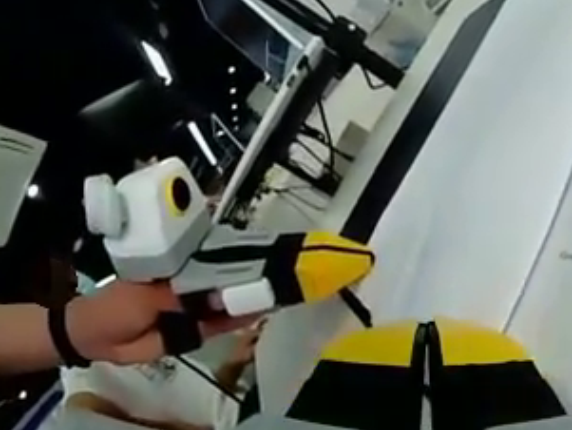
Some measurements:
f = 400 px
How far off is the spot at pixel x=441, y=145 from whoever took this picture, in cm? approx. 24.5 cm
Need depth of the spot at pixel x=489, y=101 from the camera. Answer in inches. approx. 7.9 in
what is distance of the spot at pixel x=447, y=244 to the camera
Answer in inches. approx. 6.6 in
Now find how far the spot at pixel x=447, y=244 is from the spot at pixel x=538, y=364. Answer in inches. approx. 3.5 in
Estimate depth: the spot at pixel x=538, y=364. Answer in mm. approx. 82 mm
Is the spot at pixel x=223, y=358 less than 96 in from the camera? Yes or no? yes
